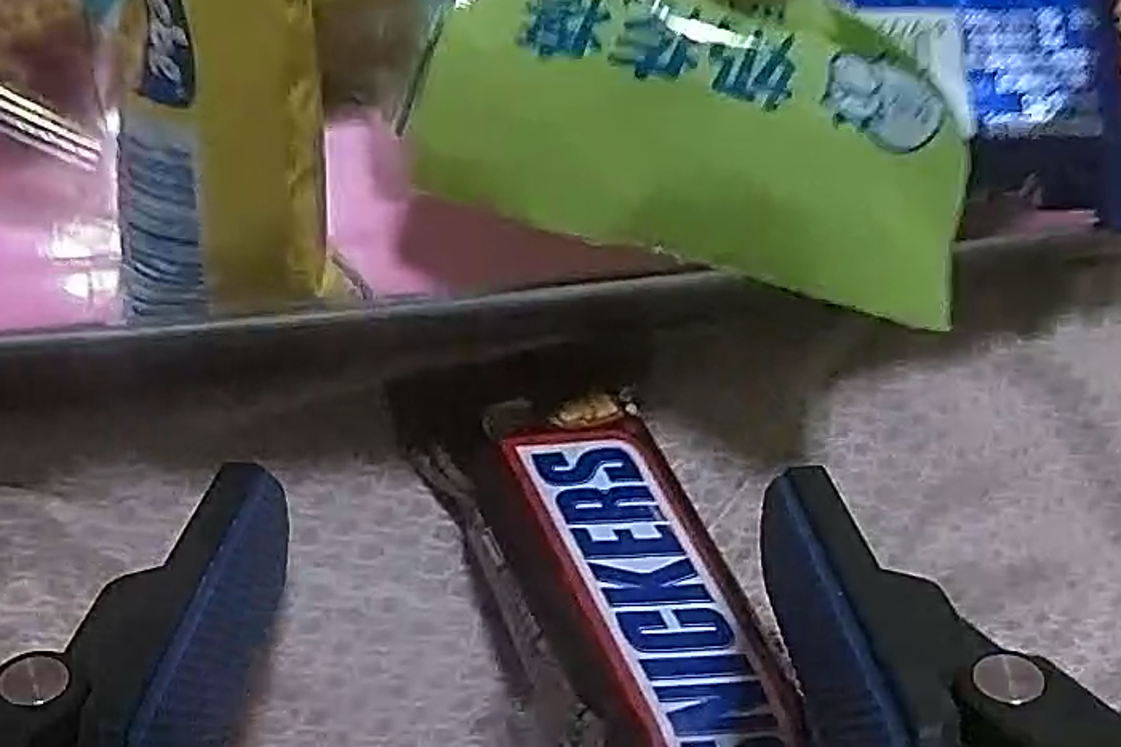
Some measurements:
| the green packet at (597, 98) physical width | 1.3 inches |
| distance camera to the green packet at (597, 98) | 5.0 inches |
